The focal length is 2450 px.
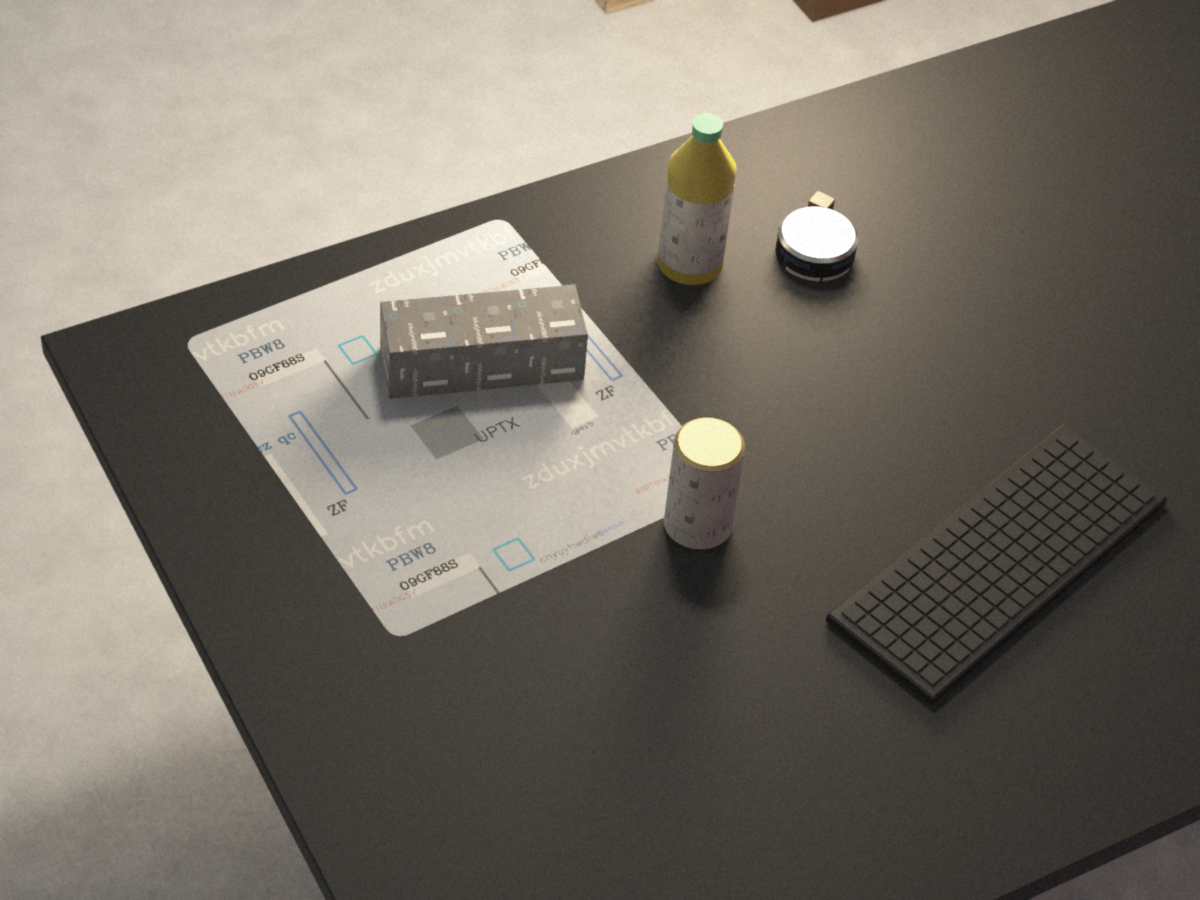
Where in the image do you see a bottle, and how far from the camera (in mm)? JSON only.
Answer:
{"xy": [697, 205], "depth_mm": 2485}

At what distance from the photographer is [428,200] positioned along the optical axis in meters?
3.504

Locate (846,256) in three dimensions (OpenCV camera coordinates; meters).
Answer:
(0.258, -0.203, 2.568)

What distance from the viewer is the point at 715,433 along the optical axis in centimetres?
227.0

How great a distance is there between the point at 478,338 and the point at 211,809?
2.419 ft

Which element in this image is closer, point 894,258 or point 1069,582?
point 1069,582

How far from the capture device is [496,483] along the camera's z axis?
2.373 m

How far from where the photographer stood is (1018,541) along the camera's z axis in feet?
7.692

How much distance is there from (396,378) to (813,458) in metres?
0.419

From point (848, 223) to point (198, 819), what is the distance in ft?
3.286

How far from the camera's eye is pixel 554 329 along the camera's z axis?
2.421 meters

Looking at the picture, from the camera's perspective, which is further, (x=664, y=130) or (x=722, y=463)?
(x=664, y=130)

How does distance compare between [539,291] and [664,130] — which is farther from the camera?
[664,130]

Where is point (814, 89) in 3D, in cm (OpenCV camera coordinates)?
(32.5, -54.7, 371.9)

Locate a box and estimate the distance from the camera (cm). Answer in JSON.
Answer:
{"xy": [482, 341], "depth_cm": 240.4}

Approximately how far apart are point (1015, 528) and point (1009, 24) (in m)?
1.690

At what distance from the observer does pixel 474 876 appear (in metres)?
2.083

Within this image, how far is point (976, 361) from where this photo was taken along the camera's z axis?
8.277ft

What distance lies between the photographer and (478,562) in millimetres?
2307
